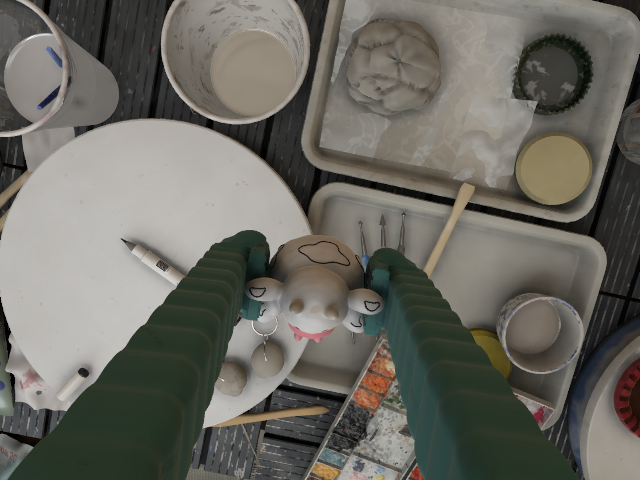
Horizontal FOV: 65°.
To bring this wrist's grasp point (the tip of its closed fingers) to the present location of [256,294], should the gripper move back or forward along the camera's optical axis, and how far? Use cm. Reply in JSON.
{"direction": "back", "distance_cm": 4.4}

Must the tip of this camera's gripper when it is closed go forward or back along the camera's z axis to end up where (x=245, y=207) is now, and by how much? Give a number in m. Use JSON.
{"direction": "forward", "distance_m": 0.145}

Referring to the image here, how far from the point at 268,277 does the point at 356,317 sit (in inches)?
2.18

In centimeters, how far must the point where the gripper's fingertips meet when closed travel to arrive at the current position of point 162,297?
21.3

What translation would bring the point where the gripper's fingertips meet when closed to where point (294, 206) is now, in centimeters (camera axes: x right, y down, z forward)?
(-2.0, -5.4, 14.5)

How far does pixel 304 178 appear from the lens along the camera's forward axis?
1.643 feet

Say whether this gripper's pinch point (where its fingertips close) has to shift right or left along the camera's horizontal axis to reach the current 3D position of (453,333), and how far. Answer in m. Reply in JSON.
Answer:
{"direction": "right", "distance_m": 0.050}

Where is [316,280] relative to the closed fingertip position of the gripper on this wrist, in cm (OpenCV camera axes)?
(0.1, -0.4, -4.6)

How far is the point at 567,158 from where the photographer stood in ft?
1.554

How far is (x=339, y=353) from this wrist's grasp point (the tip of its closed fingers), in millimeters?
243

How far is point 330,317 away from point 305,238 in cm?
5.6

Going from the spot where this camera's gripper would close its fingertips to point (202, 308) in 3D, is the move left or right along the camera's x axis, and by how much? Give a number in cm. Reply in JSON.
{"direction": "left", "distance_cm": 3.8}

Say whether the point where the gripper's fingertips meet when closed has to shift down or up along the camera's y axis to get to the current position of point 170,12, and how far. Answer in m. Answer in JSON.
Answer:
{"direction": "up", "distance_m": 0.175}

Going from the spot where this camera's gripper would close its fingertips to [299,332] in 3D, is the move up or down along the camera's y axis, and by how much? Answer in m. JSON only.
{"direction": "down", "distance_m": 0.026}

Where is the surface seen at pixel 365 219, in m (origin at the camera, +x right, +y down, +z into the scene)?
(0.046, -0.021, 0.504)

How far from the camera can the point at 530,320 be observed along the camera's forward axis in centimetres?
50.3

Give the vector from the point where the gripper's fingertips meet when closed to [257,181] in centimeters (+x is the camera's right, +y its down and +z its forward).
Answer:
(-5.3, -7.6, 14.1)

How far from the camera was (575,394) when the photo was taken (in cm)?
52.7

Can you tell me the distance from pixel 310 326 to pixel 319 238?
53 millimetres

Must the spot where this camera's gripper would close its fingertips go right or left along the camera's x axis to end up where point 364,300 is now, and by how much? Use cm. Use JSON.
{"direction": "right", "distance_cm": 2.5}
